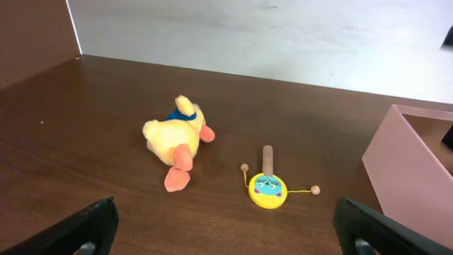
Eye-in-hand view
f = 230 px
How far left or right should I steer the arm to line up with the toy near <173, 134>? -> 7.1 centimeters to the left
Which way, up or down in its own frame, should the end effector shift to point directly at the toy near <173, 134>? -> down
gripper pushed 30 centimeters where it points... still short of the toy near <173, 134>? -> nope
